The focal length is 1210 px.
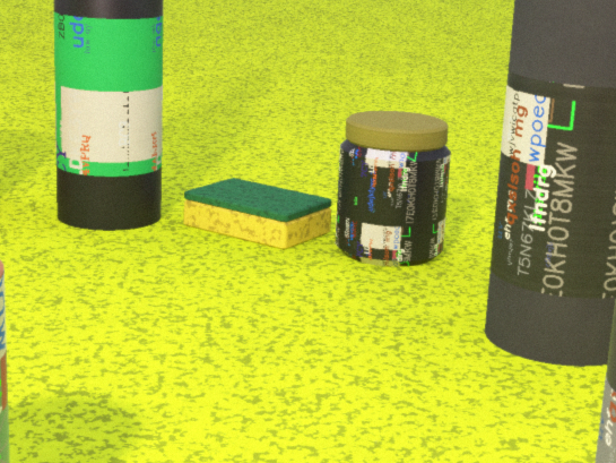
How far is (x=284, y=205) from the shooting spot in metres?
0.86

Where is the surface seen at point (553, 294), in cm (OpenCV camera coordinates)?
(13.4, 3.4, 65.5)

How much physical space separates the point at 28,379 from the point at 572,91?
0.32 metres

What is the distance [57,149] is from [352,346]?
0.31 meters

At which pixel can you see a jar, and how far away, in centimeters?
(392, 188), 80.1 centimeters

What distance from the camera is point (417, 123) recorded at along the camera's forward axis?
81.6cm

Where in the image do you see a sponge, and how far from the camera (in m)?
[258, 213], 0.851 m

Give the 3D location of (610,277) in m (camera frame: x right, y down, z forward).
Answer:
(0.165, 0.025, 0.652)

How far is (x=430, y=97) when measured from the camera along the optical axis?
1475 millimetres

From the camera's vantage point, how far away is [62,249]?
0.83 metres

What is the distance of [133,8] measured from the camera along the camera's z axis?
0.84m

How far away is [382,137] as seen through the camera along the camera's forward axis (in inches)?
31.35

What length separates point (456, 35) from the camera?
2096 millimetres

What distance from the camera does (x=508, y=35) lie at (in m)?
2.13
